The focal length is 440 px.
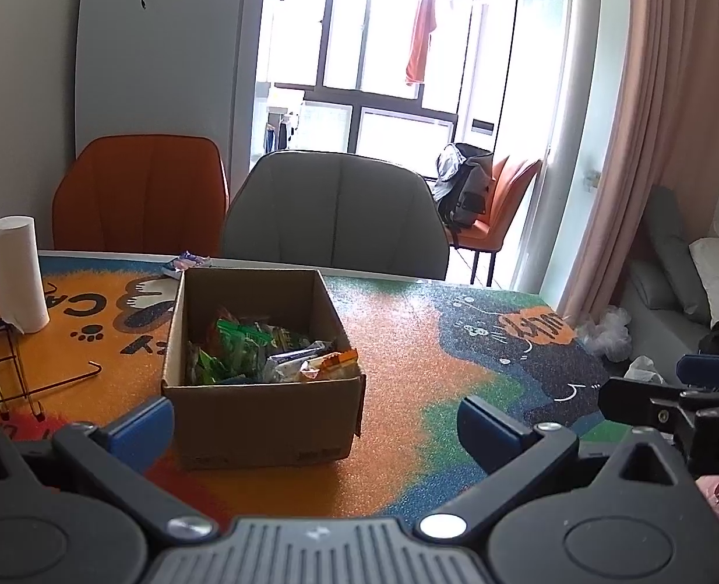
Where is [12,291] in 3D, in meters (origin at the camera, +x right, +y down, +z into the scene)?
(-0.415, -0.003, 0.400)

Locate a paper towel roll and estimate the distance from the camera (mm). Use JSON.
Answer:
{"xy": [14, 273], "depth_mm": 396}

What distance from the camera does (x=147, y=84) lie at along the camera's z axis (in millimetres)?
952

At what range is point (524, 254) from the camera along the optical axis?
7.071 feet

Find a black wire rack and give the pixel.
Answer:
(16, 358)

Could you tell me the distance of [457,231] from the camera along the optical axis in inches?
82.07

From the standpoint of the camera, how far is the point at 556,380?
55.2cm

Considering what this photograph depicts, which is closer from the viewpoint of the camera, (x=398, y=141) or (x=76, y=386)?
(x=76, y=386)

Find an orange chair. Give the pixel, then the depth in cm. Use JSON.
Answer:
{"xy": [141, 197], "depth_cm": 96.1}

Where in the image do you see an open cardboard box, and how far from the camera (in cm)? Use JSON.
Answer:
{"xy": [263, 420], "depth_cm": 31.8}

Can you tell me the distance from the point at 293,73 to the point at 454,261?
73.33 inches

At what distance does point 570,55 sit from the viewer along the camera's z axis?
1.687 meters

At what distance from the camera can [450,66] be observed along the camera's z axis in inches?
120.78

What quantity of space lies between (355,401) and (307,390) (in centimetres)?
4.2

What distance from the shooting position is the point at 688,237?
1836 millimetres

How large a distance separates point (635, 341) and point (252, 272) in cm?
200.3

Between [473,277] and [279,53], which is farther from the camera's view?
[279,53]

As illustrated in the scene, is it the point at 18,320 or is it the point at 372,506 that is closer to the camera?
the point at 372,506

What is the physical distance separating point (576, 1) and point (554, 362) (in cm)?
194.0

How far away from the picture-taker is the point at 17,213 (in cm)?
81.2

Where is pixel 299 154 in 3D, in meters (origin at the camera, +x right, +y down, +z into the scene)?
(-0.126, -0.296, 0.894)

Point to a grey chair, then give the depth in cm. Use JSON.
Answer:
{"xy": [335, 215], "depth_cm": 93.2}
